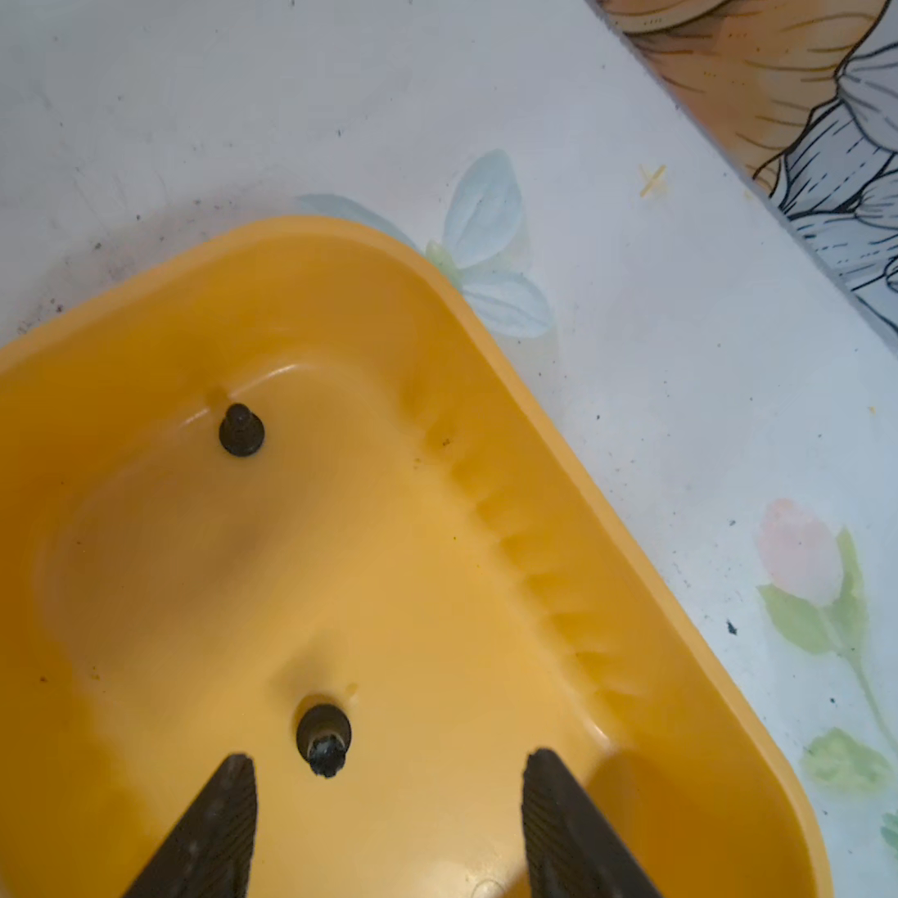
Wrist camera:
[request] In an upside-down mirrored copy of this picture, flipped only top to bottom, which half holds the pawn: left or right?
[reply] left
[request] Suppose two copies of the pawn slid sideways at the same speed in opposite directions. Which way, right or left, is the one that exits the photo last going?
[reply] right
